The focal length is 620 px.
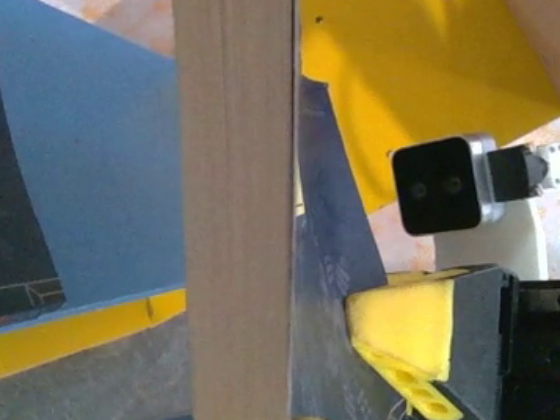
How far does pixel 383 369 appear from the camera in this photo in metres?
0.206

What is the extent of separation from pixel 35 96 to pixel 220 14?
30.9cm

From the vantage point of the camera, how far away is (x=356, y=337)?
20.0cm

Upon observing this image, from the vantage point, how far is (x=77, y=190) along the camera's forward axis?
318 mm

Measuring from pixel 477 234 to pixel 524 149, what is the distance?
0.041 meters

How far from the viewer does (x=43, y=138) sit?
31.1 cm

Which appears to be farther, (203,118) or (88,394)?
(88,394)

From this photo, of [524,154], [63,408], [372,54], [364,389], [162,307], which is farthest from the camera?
[162,307]

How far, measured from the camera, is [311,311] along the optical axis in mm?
181

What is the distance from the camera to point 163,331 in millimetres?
593

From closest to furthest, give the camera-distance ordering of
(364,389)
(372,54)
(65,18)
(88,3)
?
(364,389) → (65,18) → (372,54) → (88,3)

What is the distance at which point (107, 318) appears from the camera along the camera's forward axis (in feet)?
1.665

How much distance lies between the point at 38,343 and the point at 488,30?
0.405 m

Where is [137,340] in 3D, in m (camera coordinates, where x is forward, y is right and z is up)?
(0.548, -0.129, -0.118)

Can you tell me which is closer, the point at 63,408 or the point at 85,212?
the point at 85,212

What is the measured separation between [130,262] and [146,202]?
0.190ft

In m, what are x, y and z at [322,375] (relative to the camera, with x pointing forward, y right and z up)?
(0.175, 0.012, -0.047)

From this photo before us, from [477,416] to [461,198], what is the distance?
0.319 feet

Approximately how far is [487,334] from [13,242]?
0.177 meters

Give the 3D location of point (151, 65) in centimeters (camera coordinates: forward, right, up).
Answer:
(48.9, -10.2, 11.5)

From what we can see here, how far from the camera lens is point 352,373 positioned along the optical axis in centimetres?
19.6

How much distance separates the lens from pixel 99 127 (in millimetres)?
370

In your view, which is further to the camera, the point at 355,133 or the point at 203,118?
the point at 355,133
